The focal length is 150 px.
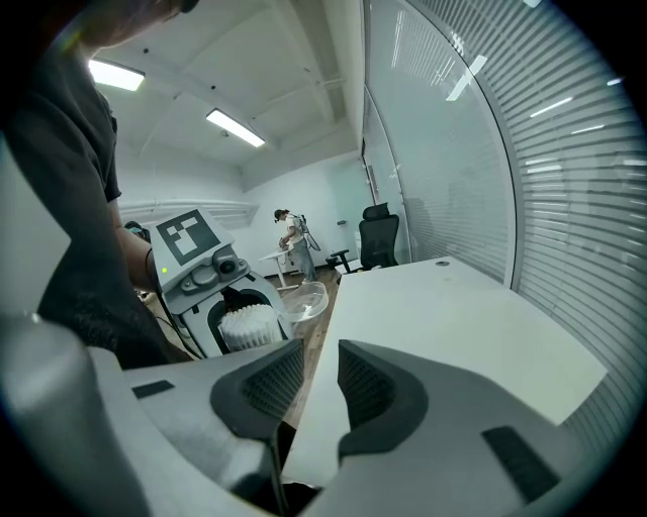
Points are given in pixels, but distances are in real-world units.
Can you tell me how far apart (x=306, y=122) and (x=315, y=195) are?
1699mm

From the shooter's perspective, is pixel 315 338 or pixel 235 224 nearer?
pixel 315 338

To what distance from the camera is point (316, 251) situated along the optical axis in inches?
139.81

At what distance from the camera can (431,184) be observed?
2.331ft

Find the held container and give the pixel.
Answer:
(249, 324)

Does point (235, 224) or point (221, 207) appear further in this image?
point (235, 224)

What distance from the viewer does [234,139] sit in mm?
2310

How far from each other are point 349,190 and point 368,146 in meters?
1.204

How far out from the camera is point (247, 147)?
275.5cm

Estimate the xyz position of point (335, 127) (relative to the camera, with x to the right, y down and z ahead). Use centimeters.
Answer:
(22.8, -299.3, 277.7)

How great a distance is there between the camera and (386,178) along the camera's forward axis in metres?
1.522

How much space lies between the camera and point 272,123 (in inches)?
93.67

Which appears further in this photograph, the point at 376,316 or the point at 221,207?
the point at 221,207

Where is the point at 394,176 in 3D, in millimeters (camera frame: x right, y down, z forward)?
(646, -793, 1241)

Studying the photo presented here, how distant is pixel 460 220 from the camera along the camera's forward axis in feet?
1.780

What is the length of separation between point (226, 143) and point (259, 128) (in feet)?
2.362

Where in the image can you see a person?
(294,237)

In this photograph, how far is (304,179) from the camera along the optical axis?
3191 mm

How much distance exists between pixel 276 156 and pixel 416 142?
3498 mm

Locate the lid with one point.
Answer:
(302, 299)
